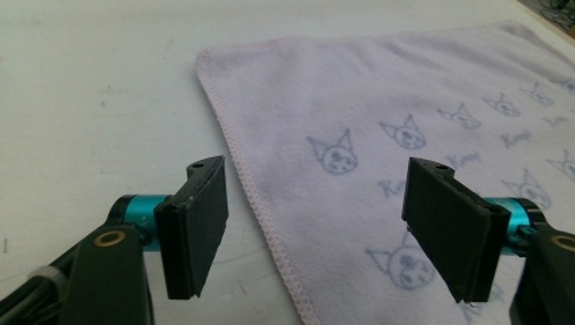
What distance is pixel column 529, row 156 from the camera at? roughly 197 millimeters
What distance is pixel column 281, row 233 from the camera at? roughly 126 millimeters
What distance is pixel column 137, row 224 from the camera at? roughly 73 millimeters
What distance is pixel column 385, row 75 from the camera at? roughly 213 millimeters
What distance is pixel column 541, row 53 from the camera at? roughly 304 millimeters
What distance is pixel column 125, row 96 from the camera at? roughly 148 millimeters
